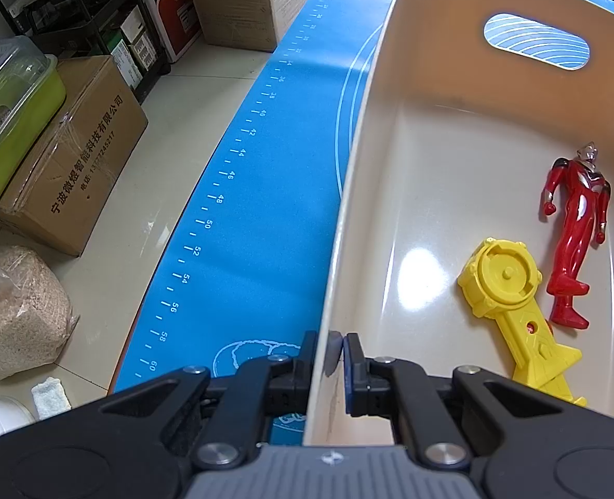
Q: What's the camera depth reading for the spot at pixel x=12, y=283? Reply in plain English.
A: 58.2 centimetres or so.
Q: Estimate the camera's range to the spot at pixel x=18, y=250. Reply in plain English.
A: 64.9 centimetres.
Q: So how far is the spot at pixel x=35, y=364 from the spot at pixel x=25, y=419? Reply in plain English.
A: Approximately 13.8 centimetres.
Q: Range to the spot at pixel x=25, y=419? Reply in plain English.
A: Depth: 62.2 centimetres.
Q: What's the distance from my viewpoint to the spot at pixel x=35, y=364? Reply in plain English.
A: I'd estimate 64.8 centimetres.
